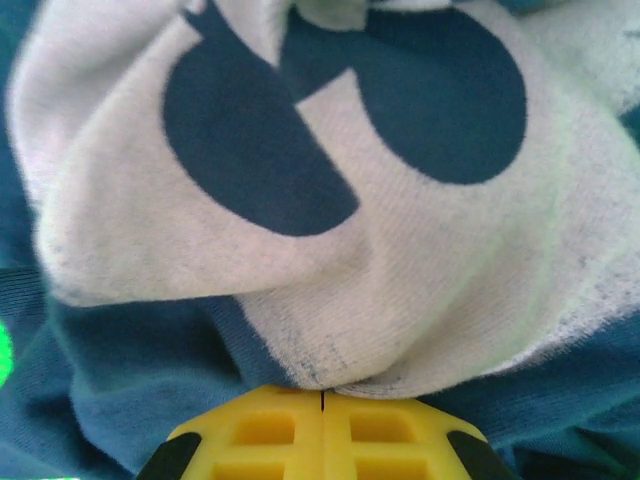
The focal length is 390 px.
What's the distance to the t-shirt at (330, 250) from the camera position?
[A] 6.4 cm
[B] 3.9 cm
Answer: [A]
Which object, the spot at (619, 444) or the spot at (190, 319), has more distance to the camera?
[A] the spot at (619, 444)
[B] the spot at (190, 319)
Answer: [A]
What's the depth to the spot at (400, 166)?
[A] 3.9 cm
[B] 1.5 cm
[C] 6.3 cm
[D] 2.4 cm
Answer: [C]
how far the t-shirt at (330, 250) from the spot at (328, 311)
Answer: 1.1 cm.
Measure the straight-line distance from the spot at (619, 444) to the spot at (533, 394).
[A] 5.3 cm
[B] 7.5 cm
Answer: [A]
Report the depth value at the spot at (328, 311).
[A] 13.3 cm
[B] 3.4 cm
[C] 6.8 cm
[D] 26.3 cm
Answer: [C]
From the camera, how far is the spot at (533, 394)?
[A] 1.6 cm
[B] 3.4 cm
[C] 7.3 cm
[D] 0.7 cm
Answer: [C]
